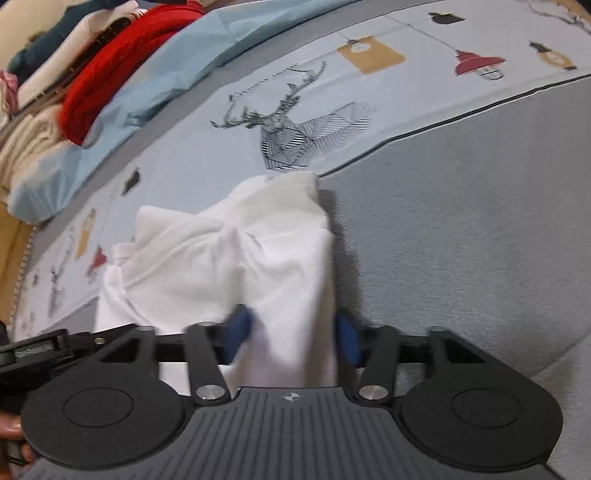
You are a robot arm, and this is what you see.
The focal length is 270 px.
What is the distance between the camera and pixel (263, 152), in meters? Leave out the unit.
=> 0.286
What's the z-distance of pixel (205, 364) from the camera, in meters? Leave out the unit.
=> 0.069
How far does the light blue sheet at pixel (177, 63) lie from the point of view of this shot, in meters? Leave out the unit.
=> 0.530
